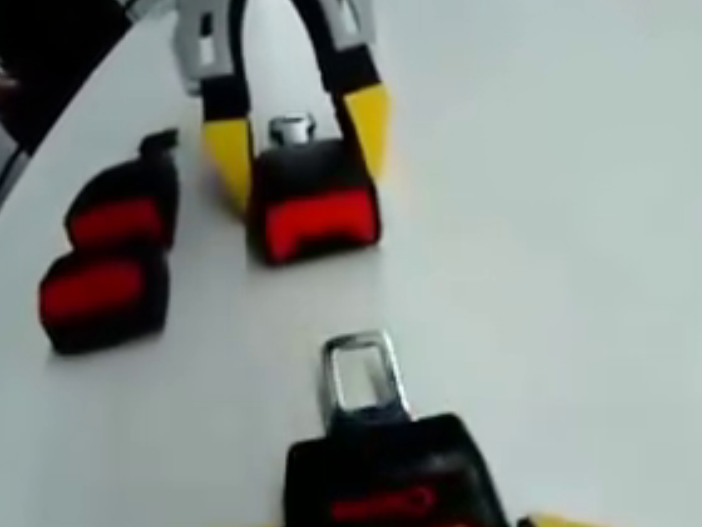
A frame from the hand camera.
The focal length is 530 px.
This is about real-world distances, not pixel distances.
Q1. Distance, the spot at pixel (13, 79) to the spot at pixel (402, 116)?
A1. around 46.1 in

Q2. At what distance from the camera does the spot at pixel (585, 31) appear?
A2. around 18.9 in

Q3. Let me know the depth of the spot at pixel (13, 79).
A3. around 41.2 in

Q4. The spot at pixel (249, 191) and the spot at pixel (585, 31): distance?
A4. around 17.2 in

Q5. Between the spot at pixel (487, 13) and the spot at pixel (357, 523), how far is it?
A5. around 23.4 in

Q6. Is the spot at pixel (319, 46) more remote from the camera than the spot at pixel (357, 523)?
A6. yes

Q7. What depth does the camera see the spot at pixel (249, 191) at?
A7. around 9.2 in

